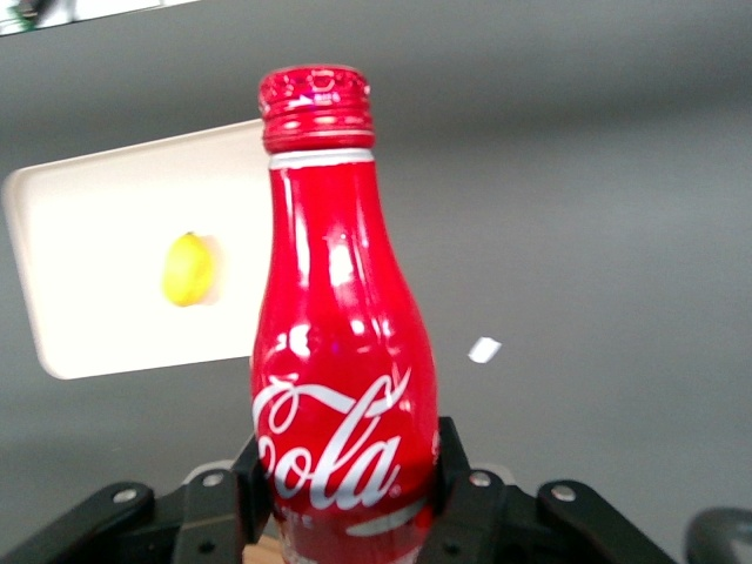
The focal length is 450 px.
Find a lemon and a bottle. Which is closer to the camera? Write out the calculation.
Lemon: at (189, 264), depth ≈ 49.1 cm
Bottle: at (343, 375), depth ≈ 10.0 cm
Compare the depths: 10.0 < 49.1
Answer: bottle
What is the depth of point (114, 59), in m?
0.53
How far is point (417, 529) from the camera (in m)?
0.11
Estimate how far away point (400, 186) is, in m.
0.51
